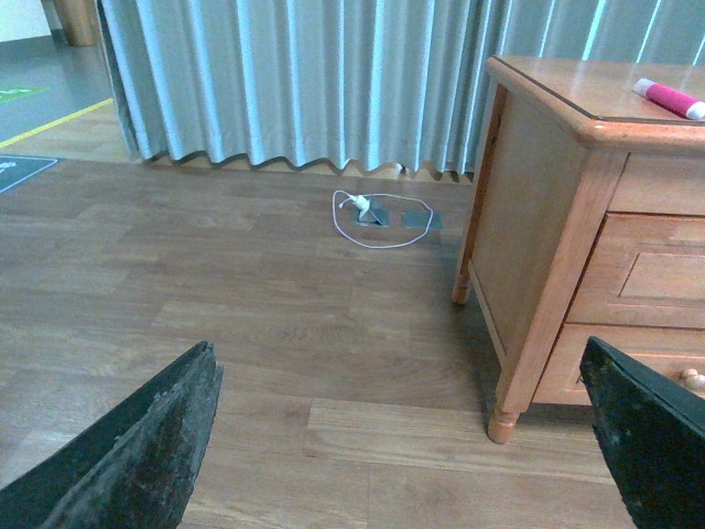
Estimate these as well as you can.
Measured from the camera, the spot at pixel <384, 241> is 128.5cm away.
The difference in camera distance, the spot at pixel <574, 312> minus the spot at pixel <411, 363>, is -33.5cm.
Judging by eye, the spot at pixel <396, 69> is 147.4cm from the camera.
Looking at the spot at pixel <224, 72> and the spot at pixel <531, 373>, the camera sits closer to the spot at pixel <531, 373>.
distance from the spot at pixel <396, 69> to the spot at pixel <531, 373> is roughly 119.5cm
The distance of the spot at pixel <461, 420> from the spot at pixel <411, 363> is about 15.8cm.
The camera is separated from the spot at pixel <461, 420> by 76.0cm.
